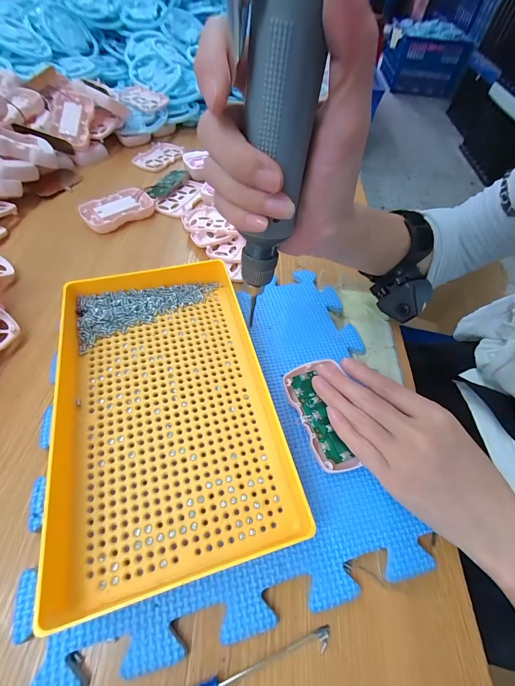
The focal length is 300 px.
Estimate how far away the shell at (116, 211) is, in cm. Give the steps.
Edges: (84, 222), (153, 200)
Actual size ~ 9.7 cm
Size in pixels = sqrt((153 - 84)**2 + (222 - 200)**2) = 72 px
Distance = focal length * actual size / size in pixels = 300 * 9.7 / 72 = 40.4 cm
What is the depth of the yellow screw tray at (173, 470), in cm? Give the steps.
Edges: (168, 266), (168, 591)
Actual size ~ 26.4 cm
Size in pixels = 591 - 266 = 325 px
Distance = focal length * actual size / size in pixels = 300 * 26.4 / 325 = 24.4 cm
